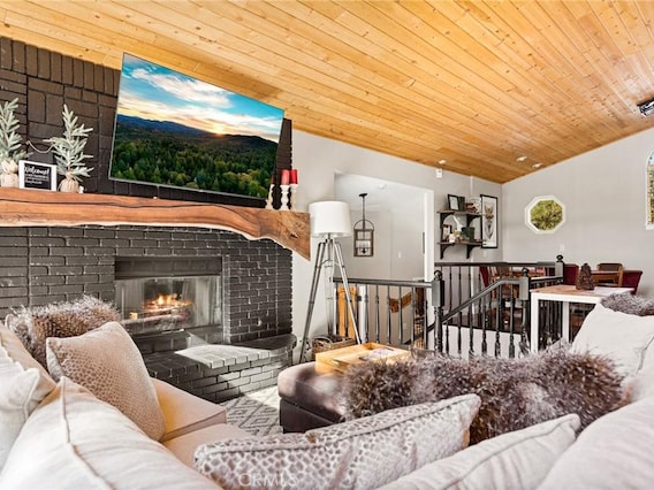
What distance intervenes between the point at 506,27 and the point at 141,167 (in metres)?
2.88

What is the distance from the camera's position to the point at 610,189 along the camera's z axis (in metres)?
6.37

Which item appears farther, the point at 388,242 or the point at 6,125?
the point at 388,242

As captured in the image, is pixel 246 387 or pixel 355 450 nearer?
pixel 355 450

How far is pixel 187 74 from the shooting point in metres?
3.07

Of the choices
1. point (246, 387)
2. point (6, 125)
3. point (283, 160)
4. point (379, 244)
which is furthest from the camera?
point (379, 244)

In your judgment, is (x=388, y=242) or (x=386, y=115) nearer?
(x=386, y=115)

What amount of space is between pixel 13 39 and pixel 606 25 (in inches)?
167

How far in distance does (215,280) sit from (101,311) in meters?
1.84

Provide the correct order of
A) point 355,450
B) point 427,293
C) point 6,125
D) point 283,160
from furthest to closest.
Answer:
point 427,293, point 283,160, point 6,125, point 355,450

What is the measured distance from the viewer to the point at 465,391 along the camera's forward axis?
88 cm

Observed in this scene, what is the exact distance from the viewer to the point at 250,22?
8.41 feet

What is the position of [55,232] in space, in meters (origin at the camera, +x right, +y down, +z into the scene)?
(-1.79, -0.08, 2.66)

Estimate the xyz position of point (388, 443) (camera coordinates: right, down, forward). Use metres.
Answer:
(0.11, 0.35, 0.71)

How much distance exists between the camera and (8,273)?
2477mm

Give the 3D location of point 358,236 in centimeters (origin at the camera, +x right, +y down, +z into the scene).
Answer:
(57, -16, 735)

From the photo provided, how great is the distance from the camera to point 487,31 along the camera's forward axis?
10.00ft

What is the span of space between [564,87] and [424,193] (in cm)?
231

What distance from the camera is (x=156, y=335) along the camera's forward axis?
3.28 metres

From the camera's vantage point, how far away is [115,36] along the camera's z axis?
2576 mm

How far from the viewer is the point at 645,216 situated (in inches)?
239

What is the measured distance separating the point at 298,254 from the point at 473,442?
318 centimetres

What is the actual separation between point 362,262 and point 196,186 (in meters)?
4.46
